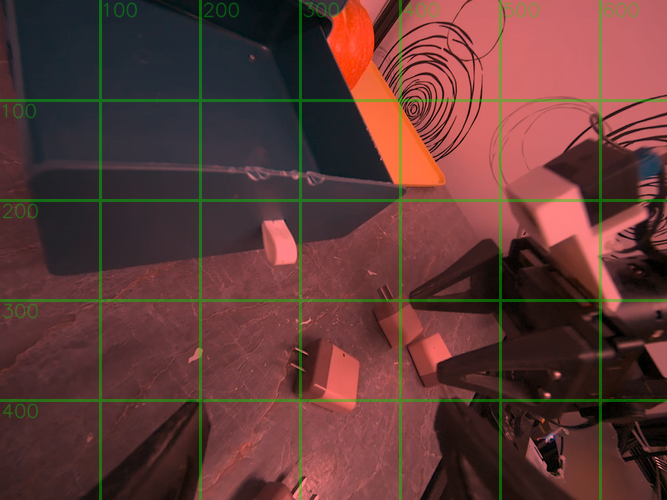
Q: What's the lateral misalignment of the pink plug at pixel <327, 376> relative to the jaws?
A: Right: 4 millimeters.
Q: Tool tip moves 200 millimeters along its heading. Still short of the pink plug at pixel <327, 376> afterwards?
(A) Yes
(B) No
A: (B) No
